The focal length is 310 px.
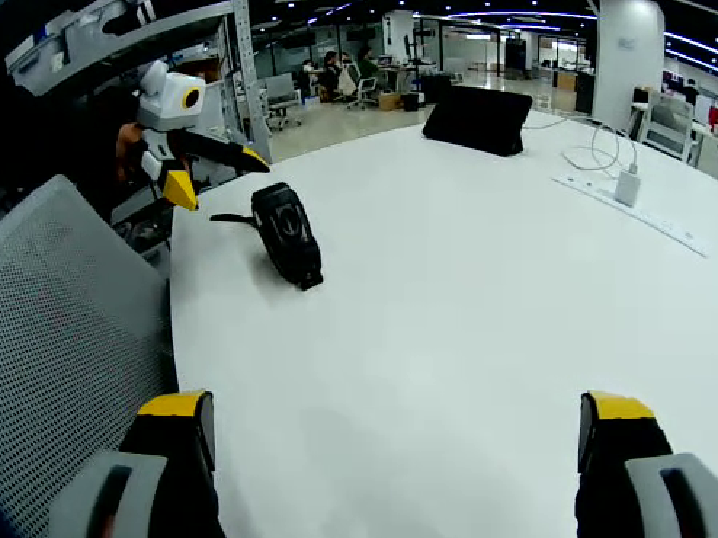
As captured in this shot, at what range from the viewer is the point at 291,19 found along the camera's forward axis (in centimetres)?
467.4

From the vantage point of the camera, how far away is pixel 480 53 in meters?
4.465

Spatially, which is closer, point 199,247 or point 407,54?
point 199,247

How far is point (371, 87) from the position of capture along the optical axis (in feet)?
14.114

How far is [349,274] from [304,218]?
2.79 inches

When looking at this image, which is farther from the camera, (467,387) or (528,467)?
(467,387)

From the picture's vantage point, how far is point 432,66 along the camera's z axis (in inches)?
169.58

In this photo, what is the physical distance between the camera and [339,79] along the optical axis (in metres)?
4.368

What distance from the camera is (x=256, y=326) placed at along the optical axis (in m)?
0.270

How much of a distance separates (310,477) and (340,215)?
319 mm

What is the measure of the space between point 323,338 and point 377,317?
4.9 centimetres

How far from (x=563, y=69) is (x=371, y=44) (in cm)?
370.0

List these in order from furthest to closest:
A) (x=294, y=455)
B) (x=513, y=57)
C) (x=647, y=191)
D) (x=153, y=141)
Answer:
(x=513, y=57) > (x=647, y=191) > (x=153, y=141) > (x=294, y=455)

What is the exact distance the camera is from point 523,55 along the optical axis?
420.2cm

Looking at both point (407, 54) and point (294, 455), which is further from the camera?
point (407, 54)

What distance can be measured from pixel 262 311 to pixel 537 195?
15.84 inches

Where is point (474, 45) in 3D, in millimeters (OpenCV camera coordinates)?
(2096, -4212, 4405)

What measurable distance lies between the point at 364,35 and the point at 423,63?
1.732 m

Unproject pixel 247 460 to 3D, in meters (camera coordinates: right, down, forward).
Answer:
(-0.078, 0.130, 0.172)

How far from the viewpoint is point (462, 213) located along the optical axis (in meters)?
0.377

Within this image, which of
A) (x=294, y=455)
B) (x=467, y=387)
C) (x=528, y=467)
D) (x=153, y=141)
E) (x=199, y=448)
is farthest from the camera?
(x=153, y=141)

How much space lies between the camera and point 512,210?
14.52 inches

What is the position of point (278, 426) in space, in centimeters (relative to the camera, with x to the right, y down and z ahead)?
(-5.8, 11.1, 19.2)
